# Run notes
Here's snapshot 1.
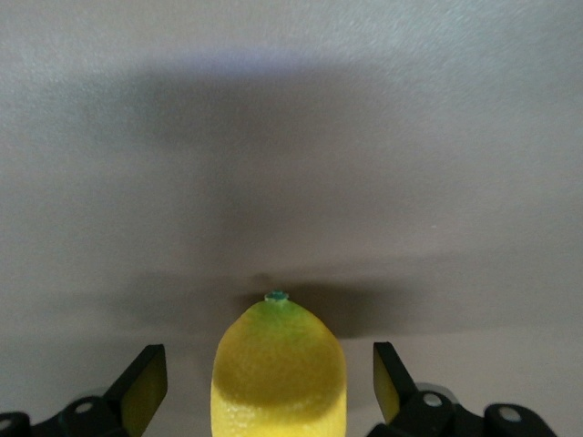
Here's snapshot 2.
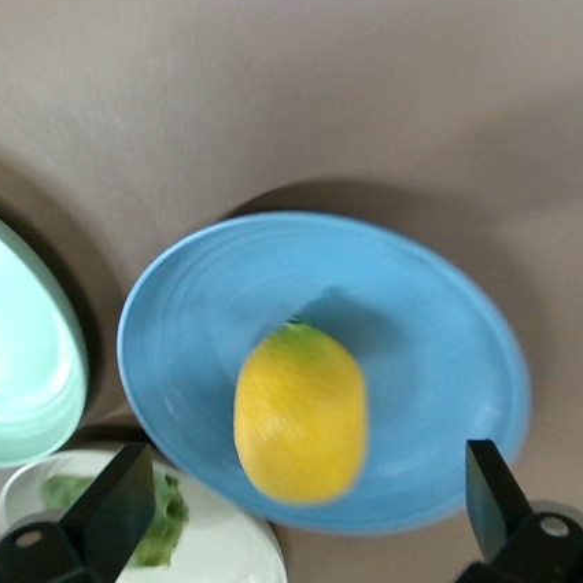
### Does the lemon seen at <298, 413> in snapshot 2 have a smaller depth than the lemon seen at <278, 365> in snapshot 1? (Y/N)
N

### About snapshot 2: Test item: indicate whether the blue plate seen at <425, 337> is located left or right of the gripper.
right

